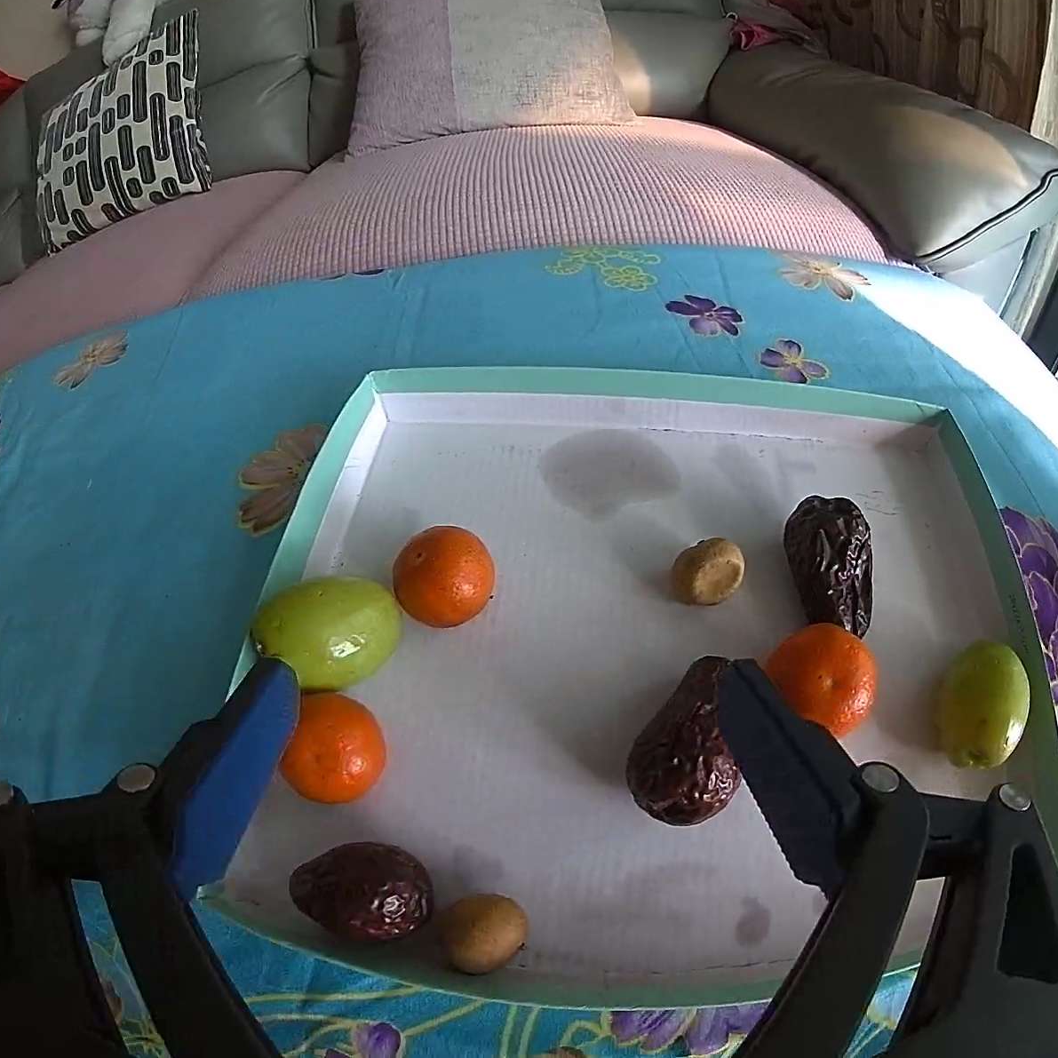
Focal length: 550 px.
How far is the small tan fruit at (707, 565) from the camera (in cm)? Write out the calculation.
Real size ≈ 2.3 cm
Edge pixels: (707, 538), (707, 605)
Size in the image = 605 − 538 = 67 px
Distance = focal length × real size ÷ size in the image = 550 × 2.3 ÷ 67 = 18.9 cm
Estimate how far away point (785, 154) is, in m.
0.536
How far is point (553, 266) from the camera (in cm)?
35.4
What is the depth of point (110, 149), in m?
0.582
